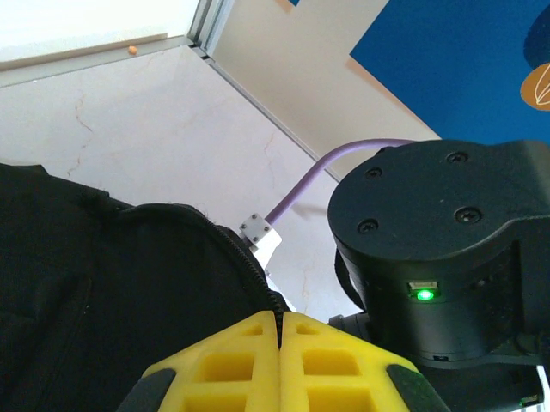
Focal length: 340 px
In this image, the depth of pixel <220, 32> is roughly 24 in.
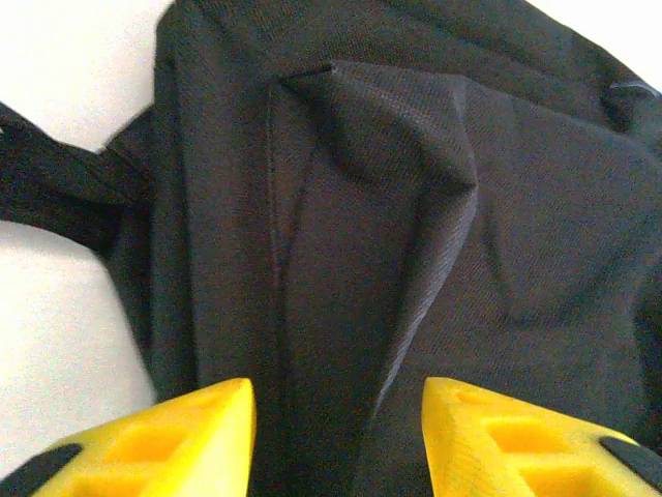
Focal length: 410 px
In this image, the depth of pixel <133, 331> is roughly 6 in.
